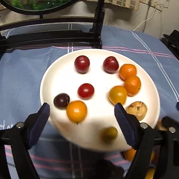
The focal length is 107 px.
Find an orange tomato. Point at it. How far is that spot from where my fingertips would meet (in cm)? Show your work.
Where the fingertips would meet: pixel (81, 103), depth: about 13.1 cm
Orange tomato: pixel (76, 111), depth: about 16.0 cm
Forward = object depth - fingertip depth = 16.0 - 13.1 = 2.9 cm
Right of the fingertips: about -0.8 cm
Down from the fingertips: about 2.1 cm
Total distance = sqrt(forward^2 + right^2 + down^2) = sqrt(2.9^2 + (-0.8)^2 + 2.1^2) = 3.7 cm
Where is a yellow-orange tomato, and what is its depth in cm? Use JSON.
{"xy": [117, 95], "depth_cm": 18.8}
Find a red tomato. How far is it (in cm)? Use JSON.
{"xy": [85, 90], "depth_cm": 19.7}
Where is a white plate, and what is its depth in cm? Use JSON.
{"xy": [46, 76], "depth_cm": 21.1}
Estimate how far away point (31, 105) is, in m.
0.193
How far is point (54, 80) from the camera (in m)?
0.225
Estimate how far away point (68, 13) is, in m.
0.834
